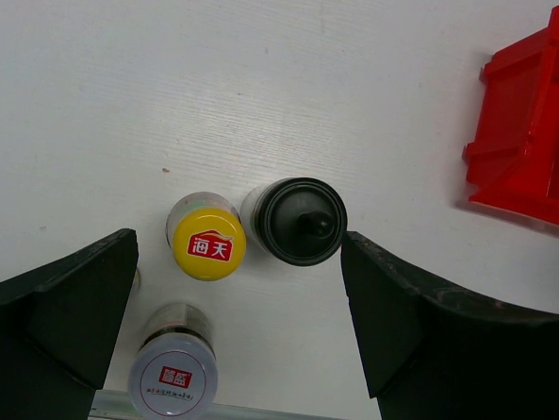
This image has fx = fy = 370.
- How much more must the gripper move forward for its fingers to be level with the yellow-capped sauce bottle at 204,230, in cm? Roughly is fine.
- 1 centimetre
- need to line the fingers up with the yellow-capped sauce bottle at 204,230, which way, left or right?
- left
